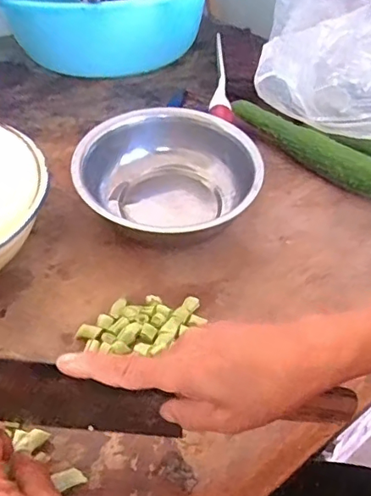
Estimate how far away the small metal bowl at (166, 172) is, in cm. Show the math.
Edge pixels: (69, 171), (264, 171)
Real size ~ 22.7 cm
Apparent size = 264 - 69 = 195 px
Focal length ~ 530 px
Distance from the camera = focal length * real size / apparent size = 530 * 22.7 / 195 = 61.7 cm
